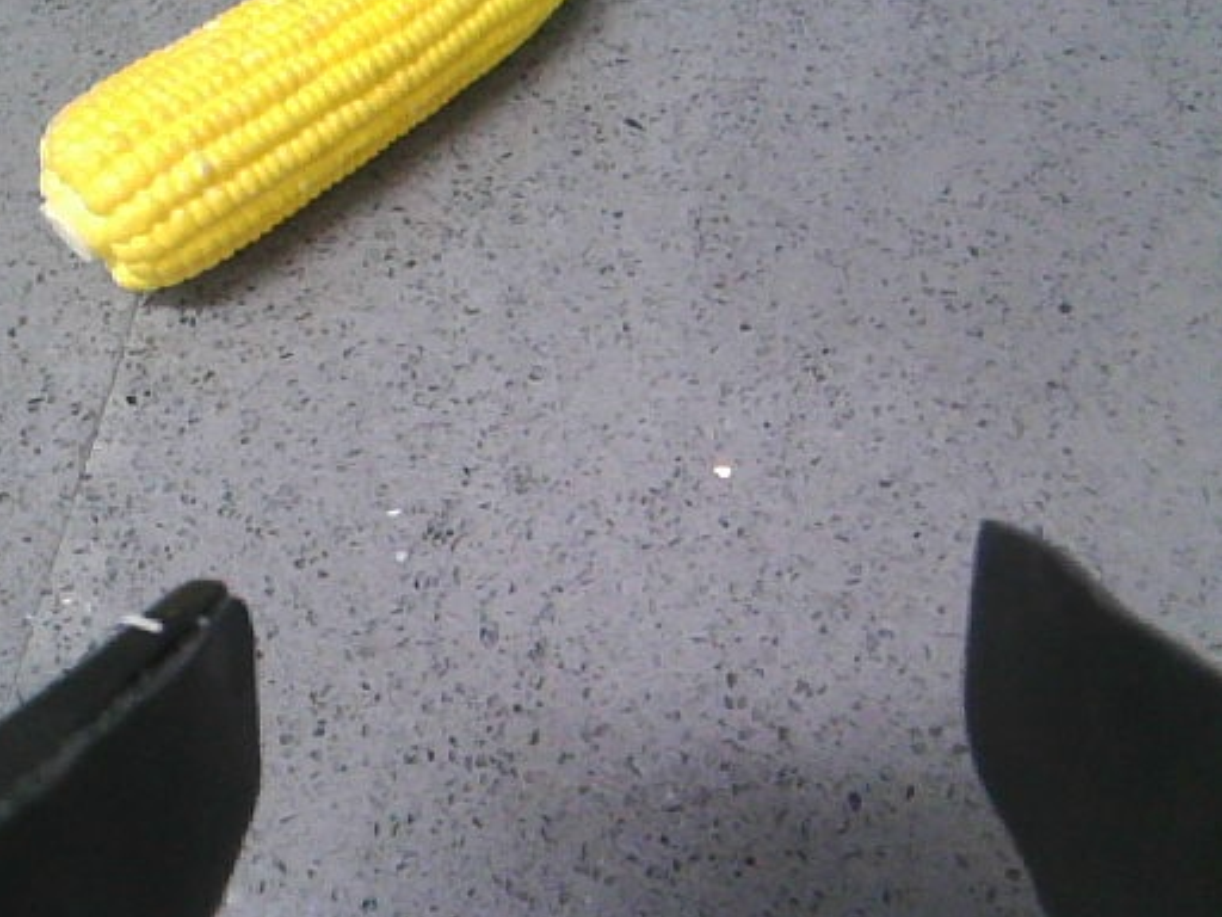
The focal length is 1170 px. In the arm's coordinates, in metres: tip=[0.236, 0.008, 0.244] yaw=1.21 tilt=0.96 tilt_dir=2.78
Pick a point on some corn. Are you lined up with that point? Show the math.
Corn: at (192, 149)
Spot straight below the gripper: (633, 899)
Error right in the image: about -0.096 m
Error up in the image: about 0.151 m
Image right, in the arm's axes = (cos(yaw), sin(yaw)) = (cos(1.21), sin(1.21)) = (0.353, 0.936)
Image up, in the arm's axes = (-sin(yaw), cos(yaw)) = (-0.936, 0.353)
Move = error right * image right + error up * image up = -0.096 * (0.353, 0.936) + 0.151 * (-0.936, 0.353) = (-0.175, -0.037) m
Goal = tip + move = (0.236, 0.008) + (-0.175, -0.037) = (0.061, -0.029) m
Distance to move = sqrt((-0.175)^2 + (-0.037)^2) = 0.179 m
Lined up (within 0.02 m)? 0.179 >= 0.02, so no
